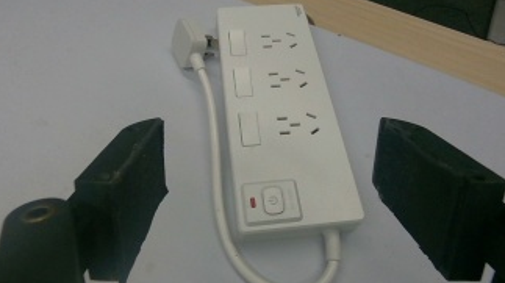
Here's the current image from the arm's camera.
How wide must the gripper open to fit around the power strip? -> Approximately 8.3 centimeters.
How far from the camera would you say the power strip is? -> Approximately 23.3 centimeters.
